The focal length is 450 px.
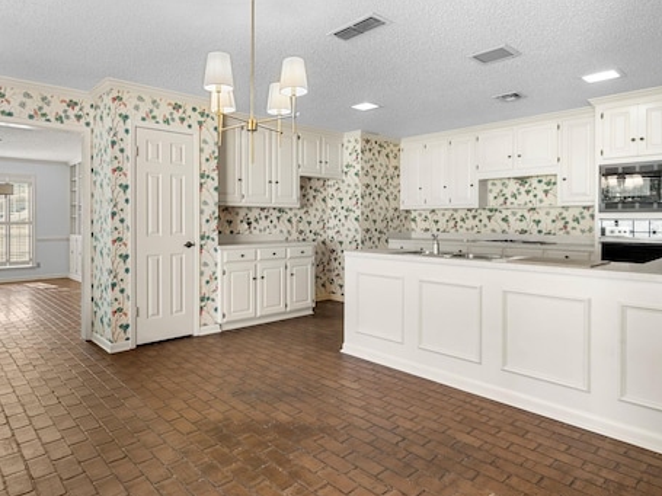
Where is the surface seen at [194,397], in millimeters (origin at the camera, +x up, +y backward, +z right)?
(-1035, -3038, -954)

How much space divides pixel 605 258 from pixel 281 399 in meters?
3.92

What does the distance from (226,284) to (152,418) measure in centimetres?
225

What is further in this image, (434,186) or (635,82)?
(434,186)

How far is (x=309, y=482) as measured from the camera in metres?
2.14

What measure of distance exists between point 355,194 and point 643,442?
442 cm

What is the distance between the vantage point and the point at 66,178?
8.79 metres

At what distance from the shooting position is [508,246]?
6020mm

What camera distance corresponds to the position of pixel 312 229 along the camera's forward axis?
6.79 meters

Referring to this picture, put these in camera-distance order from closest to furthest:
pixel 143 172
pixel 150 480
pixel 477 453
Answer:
pixel 150 480
pixel 477 453
pixel 143 172

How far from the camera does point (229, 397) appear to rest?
10.1 feet

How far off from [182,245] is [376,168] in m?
3.27

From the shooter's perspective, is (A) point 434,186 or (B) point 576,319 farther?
(A) point 434,186

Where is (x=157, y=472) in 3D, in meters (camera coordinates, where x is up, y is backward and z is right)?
(-1.10, -2.14, -0.85)

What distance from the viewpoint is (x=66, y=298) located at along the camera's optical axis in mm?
6504

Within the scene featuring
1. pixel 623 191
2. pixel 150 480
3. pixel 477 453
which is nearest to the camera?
pixel 150 480

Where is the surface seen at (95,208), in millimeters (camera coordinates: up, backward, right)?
(396, -4256, -2383)

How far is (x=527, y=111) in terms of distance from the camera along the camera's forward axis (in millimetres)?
5455

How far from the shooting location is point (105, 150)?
3.98 meters

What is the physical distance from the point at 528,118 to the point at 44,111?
17.9 ft

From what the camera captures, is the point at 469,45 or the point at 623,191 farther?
the point at 623,191

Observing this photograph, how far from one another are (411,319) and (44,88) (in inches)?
153

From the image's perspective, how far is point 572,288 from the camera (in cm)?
291
